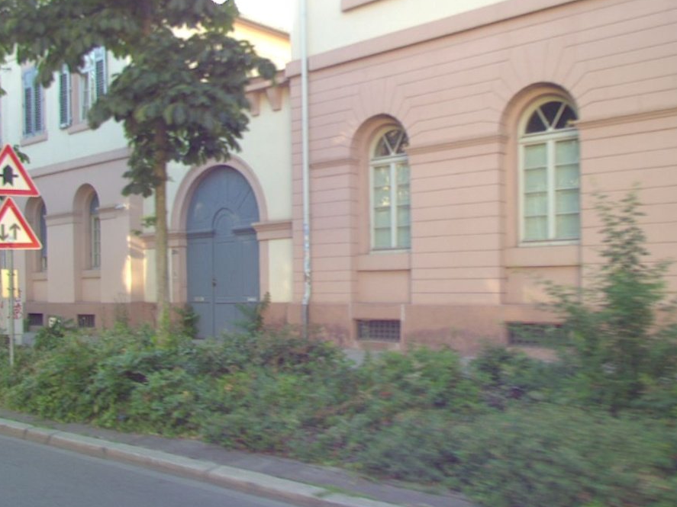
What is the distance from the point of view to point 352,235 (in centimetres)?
1415

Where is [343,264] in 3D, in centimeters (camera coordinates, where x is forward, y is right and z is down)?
(1422, 8, 22)

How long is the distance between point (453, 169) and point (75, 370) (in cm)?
688

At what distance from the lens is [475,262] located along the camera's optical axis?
40.7 feet

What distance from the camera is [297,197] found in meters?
15.0

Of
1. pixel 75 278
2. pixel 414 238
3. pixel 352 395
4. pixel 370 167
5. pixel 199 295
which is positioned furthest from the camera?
pixel 75 278

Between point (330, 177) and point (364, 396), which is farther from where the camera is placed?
point (330, 177)

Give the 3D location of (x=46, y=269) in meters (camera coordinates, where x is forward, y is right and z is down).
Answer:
(21.12, -8.16, 0.45)

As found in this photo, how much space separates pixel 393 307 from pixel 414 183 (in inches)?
83.8

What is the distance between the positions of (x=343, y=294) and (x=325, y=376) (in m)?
5.70

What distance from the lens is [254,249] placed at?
16673 millimetres

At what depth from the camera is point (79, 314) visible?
1995 centimetres

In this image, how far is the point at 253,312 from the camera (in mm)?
16341

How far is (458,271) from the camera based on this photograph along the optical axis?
1262 centimetres

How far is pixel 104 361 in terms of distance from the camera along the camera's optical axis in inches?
366

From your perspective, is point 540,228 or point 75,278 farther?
point 75,278

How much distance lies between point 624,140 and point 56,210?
1535cm

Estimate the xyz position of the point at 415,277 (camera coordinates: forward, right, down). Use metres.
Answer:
(13.15, 1.32, 0.41)

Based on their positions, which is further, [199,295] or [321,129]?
[199,295]

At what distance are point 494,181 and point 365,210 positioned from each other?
9.44 ft

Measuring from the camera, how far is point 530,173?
12.4 m

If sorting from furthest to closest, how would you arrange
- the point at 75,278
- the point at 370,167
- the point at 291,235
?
1. the point at 75,278
2. the point at 291,235
3. the point at 370,167

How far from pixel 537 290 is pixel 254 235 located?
271 inches
